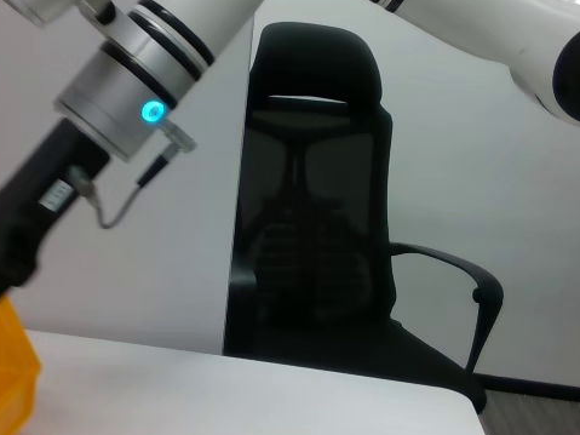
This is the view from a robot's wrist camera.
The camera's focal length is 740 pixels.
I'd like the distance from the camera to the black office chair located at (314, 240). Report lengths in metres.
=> That's 1.900 m.
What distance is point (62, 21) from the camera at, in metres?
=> About 0.804 m.
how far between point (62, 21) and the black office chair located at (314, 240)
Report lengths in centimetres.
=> The distance is about 117.4 cm.
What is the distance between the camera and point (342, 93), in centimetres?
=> That's 190.9 cm.
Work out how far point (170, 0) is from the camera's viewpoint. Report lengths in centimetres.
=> Approximately 52.5 cm.
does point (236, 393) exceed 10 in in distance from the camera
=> yes
